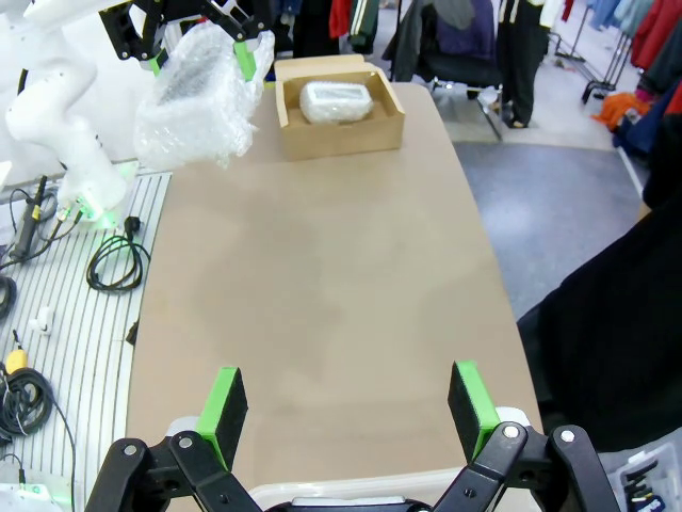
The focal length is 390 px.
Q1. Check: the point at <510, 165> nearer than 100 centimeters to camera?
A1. no

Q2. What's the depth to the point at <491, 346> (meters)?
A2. Looks like 0.546 meters.

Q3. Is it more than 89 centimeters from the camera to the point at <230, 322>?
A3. no

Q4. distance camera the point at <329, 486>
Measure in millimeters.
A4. The point at <329, 486> sits about 372 millimeters away.

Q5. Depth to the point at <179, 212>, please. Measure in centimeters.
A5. Approximately 69.0 centimeters.

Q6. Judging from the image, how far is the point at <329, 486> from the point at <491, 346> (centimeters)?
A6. About 31.7 centimeters, straight-line.

